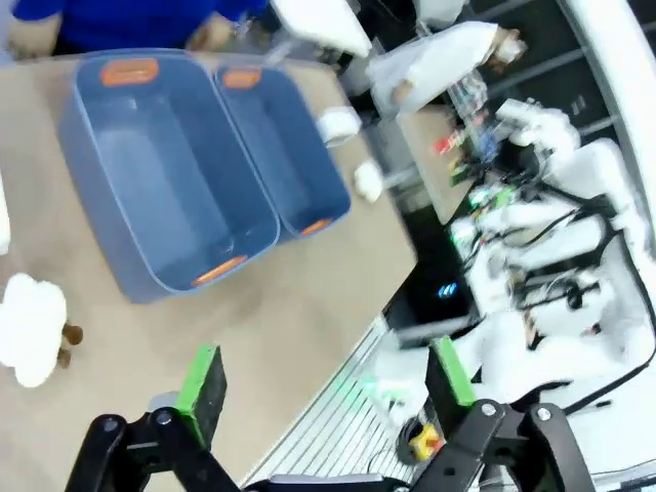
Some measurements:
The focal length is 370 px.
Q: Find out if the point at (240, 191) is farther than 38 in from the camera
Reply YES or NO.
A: NO.
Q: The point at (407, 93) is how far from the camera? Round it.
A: The point at (407, 93) appears at a camera distance of 2.14 m.
